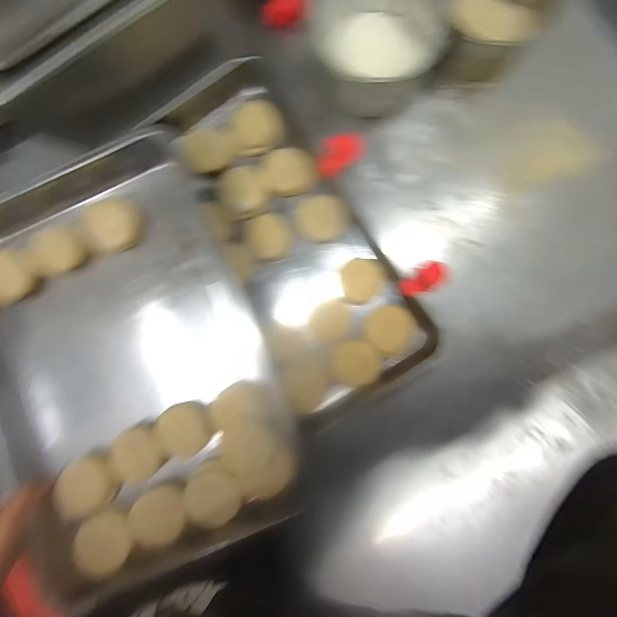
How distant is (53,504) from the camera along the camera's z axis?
393mm

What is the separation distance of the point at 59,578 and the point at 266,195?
0.531 metres

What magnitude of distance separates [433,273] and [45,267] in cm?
50.1

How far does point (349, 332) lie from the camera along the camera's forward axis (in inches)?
16.92

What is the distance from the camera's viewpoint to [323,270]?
441 millimetres

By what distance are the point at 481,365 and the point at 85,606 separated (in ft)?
1.832

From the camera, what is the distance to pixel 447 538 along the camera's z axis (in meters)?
0.427

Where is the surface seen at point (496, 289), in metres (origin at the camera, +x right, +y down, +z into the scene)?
(0.262, -0.028, 0.430)

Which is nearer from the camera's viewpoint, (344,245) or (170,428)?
(170,428)

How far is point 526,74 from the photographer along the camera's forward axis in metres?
0.410

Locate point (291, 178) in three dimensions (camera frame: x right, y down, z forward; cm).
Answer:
(-2.3, -18.3, 43.4)

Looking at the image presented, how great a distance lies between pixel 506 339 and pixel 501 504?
0.221m

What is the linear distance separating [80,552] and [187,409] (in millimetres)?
202

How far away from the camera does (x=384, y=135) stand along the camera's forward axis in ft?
1.460

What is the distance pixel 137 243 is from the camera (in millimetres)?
424

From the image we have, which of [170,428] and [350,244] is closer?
[170,428]

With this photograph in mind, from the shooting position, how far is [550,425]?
1.392ft

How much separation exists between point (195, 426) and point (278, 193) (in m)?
0.322

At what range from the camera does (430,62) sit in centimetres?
36.2

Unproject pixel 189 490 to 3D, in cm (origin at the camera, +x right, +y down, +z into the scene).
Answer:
(-14.2, 21.5, 39.0)
